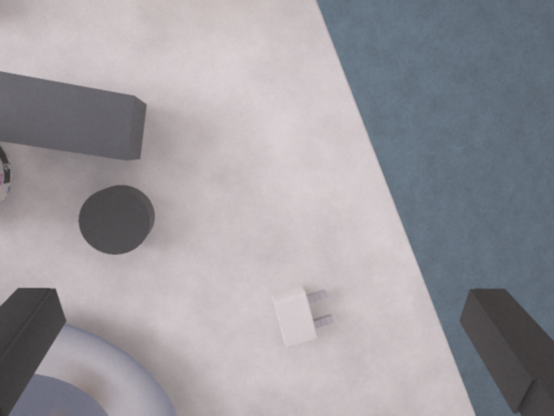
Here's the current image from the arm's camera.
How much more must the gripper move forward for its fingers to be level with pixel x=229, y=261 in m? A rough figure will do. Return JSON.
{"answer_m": 0.18}
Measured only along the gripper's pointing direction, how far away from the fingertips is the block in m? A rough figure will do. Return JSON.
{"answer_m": 0.16}
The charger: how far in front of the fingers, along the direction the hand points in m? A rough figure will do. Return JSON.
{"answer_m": 0.15}
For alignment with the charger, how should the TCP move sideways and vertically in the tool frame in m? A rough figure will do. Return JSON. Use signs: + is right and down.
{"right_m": 0.02, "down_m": 0.15}
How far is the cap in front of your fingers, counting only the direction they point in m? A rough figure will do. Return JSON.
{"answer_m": 0.16}
